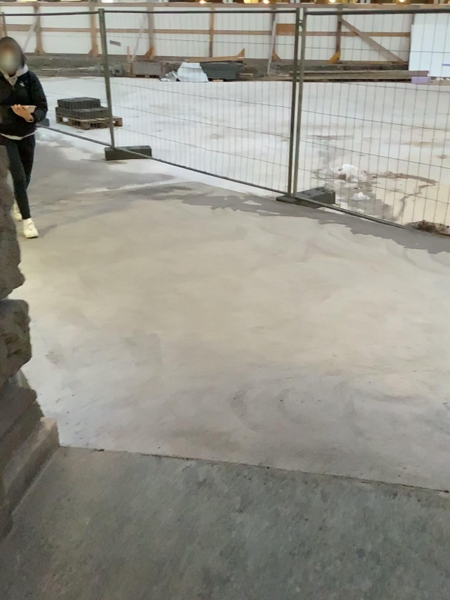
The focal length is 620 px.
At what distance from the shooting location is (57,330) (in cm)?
339

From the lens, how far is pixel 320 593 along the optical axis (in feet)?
5.55

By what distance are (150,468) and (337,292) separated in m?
2.03

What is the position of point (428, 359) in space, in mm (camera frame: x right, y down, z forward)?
(985, 289, 2998)

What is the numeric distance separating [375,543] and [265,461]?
50 centimetres

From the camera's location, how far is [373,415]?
2.53 m

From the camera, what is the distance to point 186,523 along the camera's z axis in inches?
76.4

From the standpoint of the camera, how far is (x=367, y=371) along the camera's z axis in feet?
9.51

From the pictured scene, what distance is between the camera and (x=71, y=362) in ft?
9.90

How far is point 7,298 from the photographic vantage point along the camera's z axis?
2029 mm

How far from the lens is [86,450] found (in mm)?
2296

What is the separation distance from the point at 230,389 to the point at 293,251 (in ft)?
7.11

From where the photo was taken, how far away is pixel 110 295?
3.91 metres

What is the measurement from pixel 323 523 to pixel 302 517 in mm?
65

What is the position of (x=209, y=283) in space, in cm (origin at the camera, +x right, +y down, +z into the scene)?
(-10, -11, 408)

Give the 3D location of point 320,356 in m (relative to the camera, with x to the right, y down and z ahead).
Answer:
(0.47, 0.28, 3.05)
